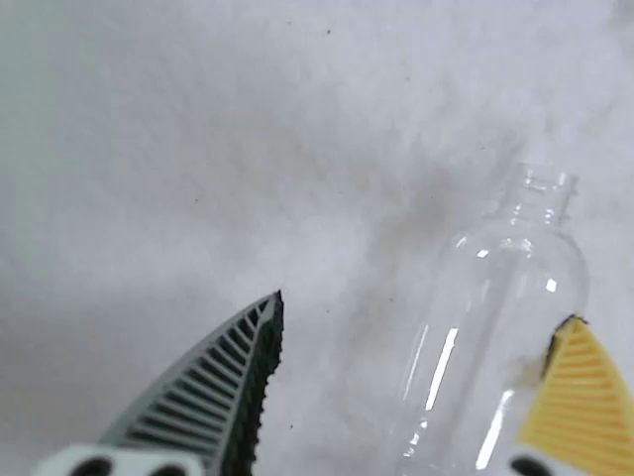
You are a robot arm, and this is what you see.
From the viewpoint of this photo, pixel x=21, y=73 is 13.9 centimetres away.
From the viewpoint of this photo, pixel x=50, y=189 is 14.5 centimetres away.
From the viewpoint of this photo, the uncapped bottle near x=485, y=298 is 14.3 centimetres away.
